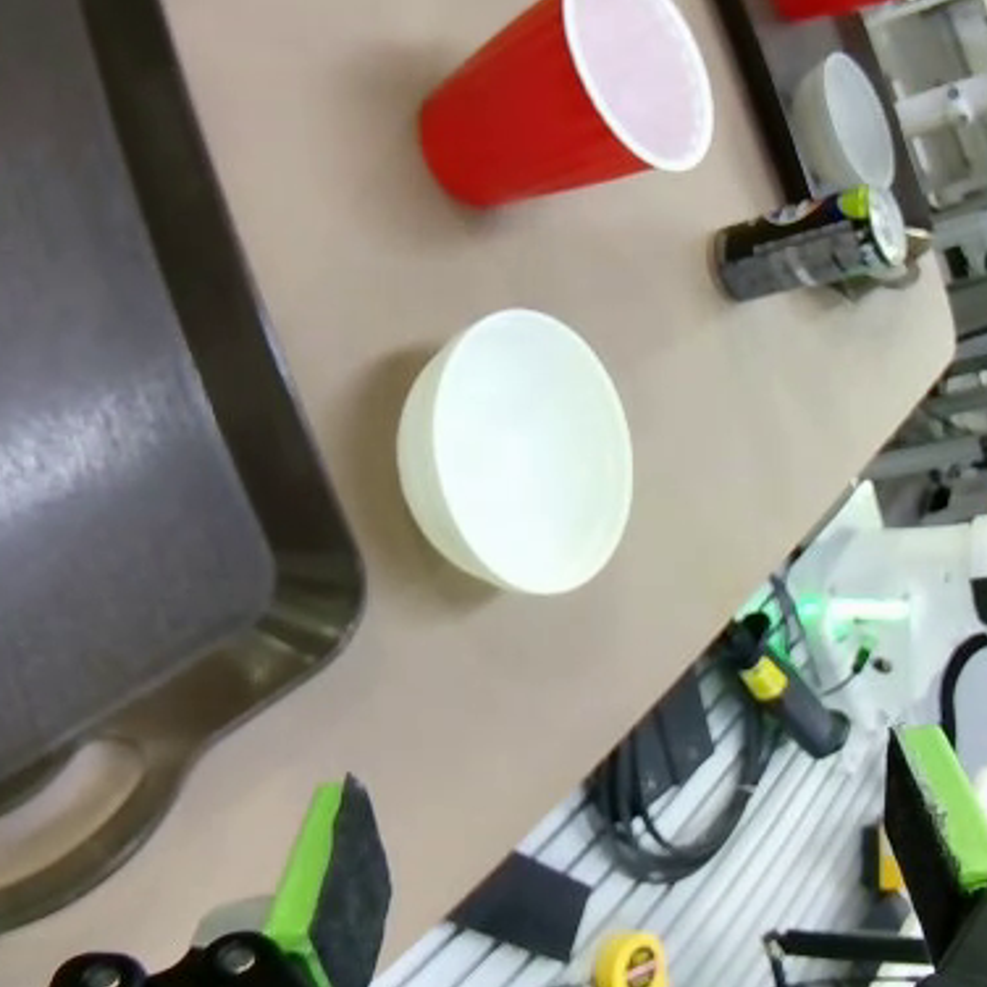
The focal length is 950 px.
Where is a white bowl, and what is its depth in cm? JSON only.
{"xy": [513, 431], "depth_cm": 37.8}
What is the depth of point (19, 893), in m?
0.199
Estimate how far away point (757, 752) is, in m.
0.793
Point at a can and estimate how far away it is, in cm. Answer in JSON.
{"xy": [838, 237], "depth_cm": 53.6}
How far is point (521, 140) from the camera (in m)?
0.378
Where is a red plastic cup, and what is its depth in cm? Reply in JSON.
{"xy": [586, 90], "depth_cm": 34.0}
